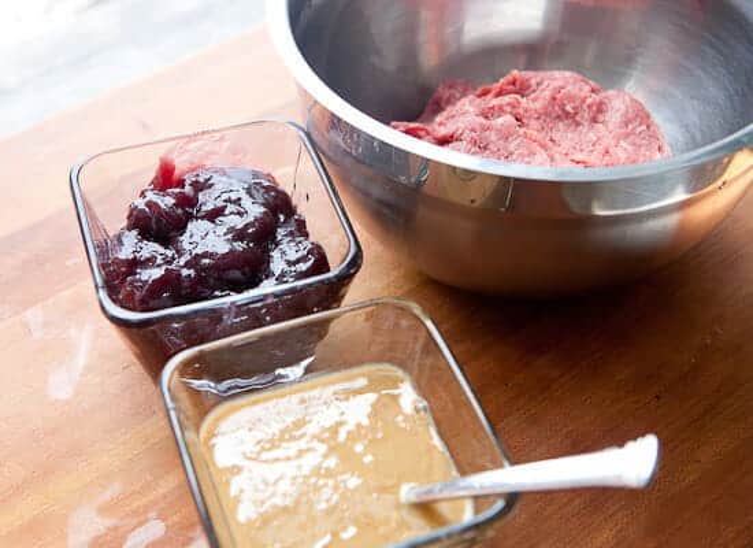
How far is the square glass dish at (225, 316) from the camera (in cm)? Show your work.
Opposite edges: (91, 278), (333, 183)
Physical size across the view ≈ 9.5 cm
Size in the image = sqrt((333 - 91)^2 + (278 - 183)^2) = 260 px
Focal length ≈ 1020 px
Distance = focal length * physical size / size in the image = 1020 * 9.5 / 260 = 37.3 cm
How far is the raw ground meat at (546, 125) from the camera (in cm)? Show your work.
Opposite edges: (391, 125), (663, 137)
Physical size across the view ≈ 11.5 cm
Size in the image = sqrt((663 - 391)^2 + (137 - 125)^2) = 272 px
Distance = focal length * physical size / size in the image = 1020 * 11.5 / 272 = 43.1 cm
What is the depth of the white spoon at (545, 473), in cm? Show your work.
Opposite edges: (402, 502), (659, 450)
Physical size across the view ≈ 6.8 cm
Size in the image = sqrt((659 - 402)^2 + (502 - 450)^2) = 262 px
Distance = focal length * physical size / size in the image = 1020 * 6.8 / 262 = 26.5 cm
